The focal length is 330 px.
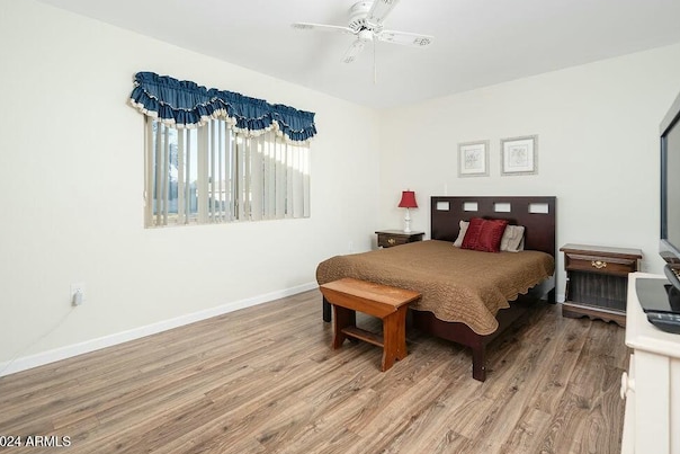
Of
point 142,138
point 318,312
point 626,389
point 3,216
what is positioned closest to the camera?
point 626,389

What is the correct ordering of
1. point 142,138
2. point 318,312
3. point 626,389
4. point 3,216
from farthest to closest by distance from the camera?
point 318,312 → point 142,138 → point 3,216 → point 626,389

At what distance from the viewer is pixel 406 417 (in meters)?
1.78

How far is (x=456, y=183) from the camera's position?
440cm

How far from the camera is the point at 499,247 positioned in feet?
11.8

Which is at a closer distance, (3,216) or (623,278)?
(3,216)

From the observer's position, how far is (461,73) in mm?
3620

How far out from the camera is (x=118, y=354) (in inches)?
101

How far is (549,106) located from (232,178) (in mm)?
3524

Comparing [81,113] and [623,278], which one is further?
[623,278]

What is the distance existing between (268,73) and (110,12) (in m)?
1.51

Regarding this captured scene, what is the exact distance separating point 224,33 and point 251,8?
0.49m

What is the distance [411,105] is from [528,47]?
198cm

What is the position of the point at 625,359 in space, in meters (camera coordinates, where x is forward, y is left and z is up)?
(2.29, -2.00, -0.93)

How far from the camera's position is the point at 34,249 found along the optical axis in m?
2.39

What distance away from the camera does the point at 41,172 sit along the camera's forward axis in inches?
94.7

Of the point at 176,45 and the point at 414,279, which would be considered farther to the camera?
the point at 176,45

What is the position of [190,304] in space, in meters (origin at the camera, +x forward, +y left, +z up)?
(3.22, 1.42, -0.74)

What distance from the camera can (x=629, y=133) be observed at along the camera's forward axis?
3149 mm

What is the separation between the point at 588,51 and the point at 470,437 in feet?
11.4

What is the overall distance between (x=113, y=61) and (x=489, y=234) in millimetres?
3824

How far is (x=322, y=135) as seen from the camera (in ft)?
14.5

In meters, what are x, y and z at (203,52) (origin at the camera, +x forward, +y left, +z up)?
(3.16, 1.29, 1.65)
